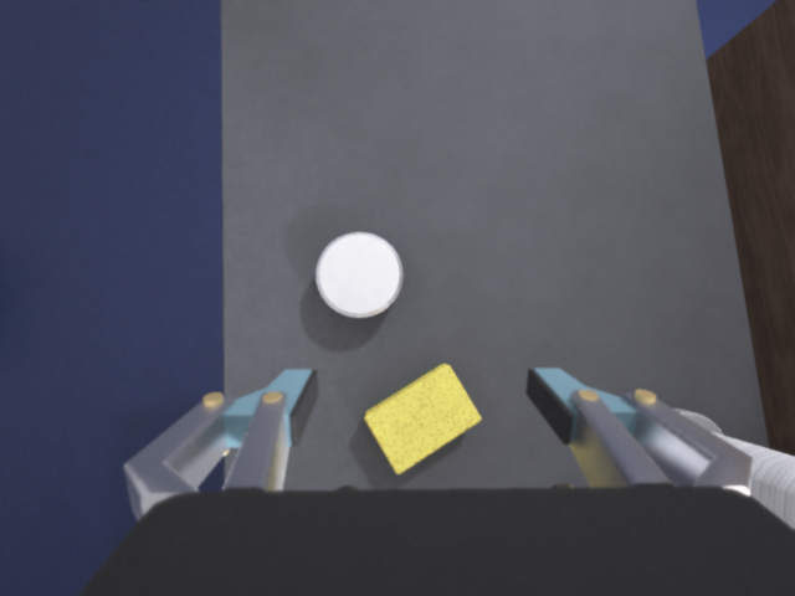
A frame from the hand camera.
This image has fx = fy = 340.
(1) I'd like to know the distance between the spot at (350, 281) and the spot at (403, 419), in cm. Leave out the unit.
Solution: 14.1
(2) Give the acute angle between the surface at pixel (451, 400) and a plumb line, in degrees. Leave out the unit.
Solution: 90
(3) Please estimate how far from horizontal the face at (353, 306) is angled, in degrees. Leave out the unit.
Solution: 2
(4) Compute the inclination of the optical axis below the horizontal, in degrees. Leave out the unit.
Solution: 83
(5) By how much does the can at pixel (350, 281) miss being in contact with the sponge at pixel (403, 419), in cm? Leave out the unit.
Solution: 7.7
